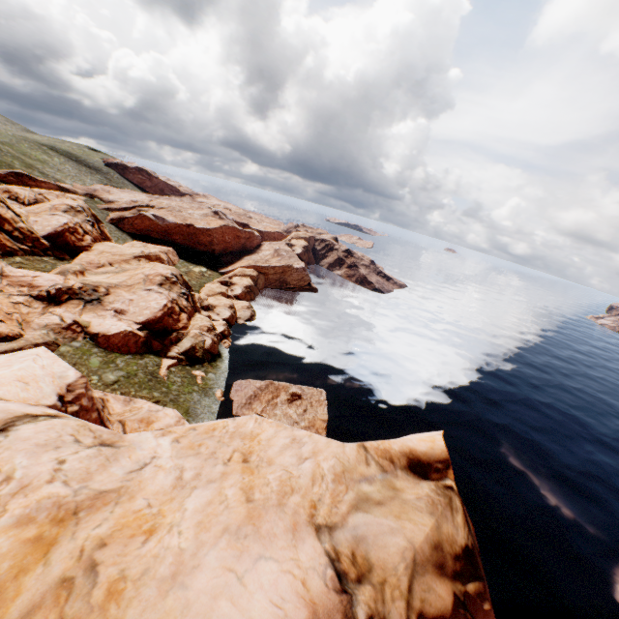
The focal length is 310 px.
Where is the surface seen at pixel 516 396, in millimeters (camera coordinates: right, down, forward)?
(42209, 17612, 62969)

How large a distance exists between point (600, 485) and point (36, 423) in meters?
64.8

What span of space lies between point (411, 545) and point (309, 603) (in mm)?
3887

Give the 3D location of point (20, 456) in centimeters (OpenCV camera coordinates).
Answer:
(-708, 362, 759)

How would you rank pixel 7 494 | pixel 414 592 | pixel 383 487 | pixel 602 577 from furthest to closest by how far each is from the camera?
pixel 602 577
pixel 383 487
pixel 414 592
pixel 7 494

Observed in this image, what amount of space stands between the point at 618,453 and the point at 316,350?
5491cm

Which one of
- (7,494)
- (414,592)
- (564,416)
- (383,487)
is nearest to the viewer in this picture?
(7,494)

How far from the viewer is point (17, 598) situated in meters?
5.35

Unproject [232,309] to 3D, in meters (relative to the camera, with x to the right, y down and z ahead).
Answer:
(-14.80, -0.09, 59.56)

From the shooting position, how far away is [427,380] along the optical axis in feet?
194

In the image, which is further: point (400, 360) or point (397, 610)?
point (400, 360)

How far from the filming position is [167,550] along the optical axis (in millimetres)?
7070

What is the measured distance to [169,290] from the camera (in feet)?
155

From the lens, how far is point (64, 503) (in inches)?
275

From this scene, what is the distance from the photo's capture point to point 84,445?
8797 mm

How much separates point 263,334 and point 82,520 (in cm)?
5240

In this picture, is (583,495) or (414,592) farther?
(583,495)

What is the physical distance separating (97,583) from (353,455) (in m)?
7.87

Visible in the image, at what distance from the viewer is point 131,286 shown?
1822 inches

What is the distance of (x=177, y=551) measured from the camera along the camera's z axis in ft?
23.5

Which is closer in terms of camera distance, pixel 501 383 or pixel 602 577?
pixel 602 577

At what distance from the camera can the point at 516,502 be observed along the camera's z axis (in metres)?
37.4

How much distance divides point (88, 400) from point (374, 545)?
13686 millimetres
